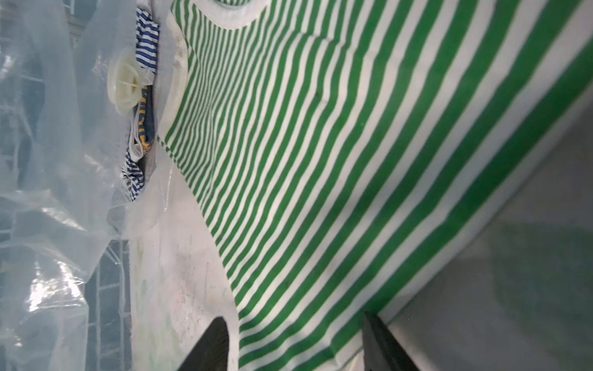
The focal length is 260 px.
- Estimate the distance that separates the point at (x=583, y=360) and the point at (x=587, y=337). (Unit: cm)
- 0.6 centimeters
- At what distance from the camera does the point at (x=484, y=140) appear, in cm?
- 7.5 centimeters
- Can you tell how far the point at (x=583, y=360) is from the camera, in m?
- 0.064 meters
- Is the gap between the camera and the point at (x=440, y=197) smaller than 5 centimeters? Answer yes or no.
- no
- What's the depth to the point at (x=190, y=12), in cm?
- 22.3 centimeters
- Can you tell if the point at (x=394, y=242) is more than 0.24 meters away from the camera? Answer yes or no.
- no
